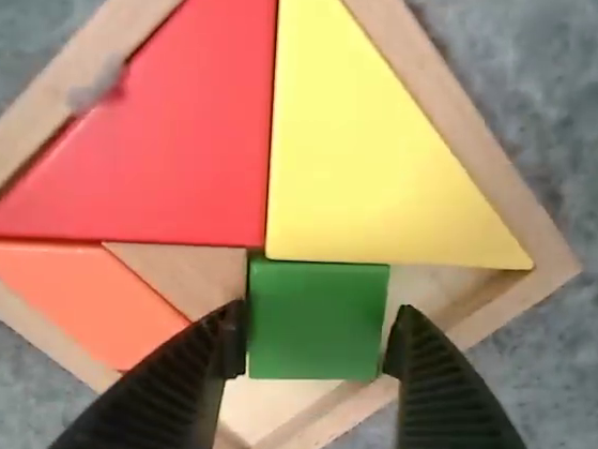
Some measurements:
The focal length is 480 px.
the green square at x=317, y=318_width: 35 mm
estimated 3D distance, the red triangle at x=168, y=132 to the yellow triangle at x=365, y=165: 46 mm
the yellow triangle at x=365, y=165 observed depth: 113 mm
